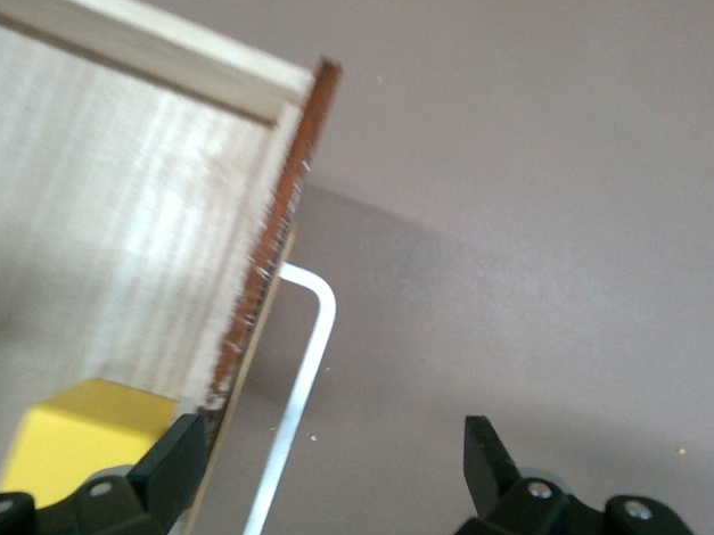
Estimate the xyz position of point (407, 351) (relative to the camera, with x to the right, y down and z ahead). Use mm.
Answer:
(40, 67, 353)

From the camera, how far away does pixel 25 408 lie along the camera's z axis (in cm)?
22.4

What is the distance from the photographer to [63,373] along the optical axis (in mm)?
225

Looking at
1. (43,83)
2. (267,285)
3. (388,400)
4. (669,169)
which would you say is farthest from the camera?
(669,169)

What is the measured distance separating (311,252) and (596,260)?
0.24 meters

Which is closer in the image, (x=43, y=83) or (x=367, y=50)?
(x=43, y=83)

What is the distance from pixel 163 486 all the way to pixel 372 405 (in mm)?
244

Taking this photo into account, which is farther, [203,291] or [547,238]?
[547,238]

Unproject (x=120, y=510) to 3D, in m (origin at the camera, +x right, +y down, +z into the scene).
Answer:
(-0.052, 0.053, 0.095)

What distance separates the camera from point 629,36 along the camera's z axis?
38.3 centimetres

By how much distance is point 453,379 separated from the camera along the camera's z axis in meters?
0.36

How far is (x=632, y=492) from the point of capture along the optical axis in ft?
1.20

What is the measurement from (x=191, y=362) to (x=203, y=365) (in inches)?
1.57

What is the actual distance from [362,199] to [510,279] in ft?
0.46

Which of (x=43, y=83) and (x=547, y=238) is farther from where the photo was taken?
(x=547, y=238)

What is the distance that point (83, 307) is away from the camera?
227mm

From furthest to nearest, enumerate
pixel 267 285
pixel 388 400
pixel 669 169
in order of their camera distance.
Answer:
pixel 669 169 > pixel 388 400 > pixel 267 285

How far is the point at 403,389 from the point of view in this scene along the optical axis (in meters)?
0.35

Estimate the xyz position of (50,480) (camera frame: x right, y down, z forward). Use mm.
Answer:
(-126, 88, 180)

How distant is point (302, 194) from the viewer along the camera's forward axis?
351 millimetres

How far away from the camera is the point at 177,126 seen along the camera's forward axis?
23.1cm

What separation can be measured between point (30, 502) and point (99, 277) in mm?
150

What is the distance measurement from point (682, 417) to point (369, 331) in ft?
0.93
